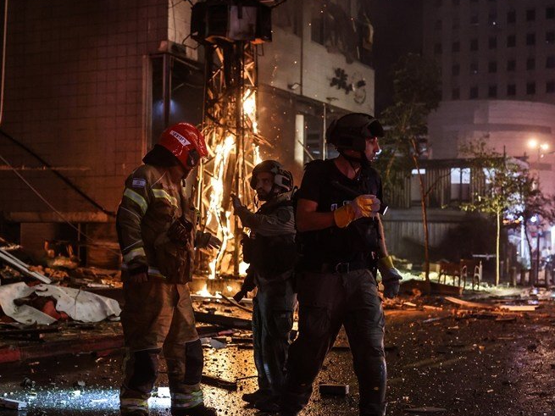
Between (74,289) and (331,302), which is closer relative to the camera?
(331,302)

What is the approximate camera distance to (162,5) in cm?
1873

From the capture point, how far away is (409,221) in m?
43.6

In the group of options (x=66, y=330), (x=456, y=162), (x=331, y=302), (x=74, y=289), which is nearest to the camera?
(x=331, y=302)

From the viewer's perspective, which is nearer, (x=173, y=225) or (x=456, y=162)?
(x=173, y=225)

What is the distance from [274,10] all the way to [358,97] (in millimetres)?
6342

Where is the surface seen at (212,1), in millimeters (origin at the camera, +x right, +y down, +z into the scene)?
(-1305, -4140, 15825)

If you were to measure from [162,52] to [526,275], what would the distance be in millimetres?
25067

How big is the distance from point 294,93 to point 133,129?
23.3 ft

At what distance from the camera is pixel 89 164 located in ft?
63.9

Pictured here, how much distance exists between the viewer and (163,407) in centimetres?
632

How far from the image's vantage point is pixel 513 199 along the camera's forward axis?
1400 inches

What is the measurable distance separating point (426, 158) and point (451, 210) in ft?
43.6

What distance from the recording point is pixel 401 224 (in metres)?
42.9

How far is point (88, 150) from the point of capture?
769 inches

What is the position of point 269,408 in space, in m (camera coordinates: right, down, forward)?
(-0.06, 1.59, 6.35)

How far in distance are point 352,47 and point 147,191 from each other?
23372 mm

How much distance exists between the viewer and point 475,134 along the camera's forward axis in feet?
225

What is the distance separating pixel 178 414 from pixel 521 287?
25.4m

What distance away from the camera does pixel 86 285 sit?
51.9ft

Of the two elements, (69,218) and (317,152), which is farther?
(317,152)

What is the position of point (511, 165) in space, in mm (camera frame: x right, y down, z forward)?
(10645, -1949, 37458)

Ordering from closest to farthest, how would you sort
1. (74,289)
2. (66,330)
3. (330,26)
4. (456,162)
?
(66,330) < (74,289) < (330,26) < (456,162)
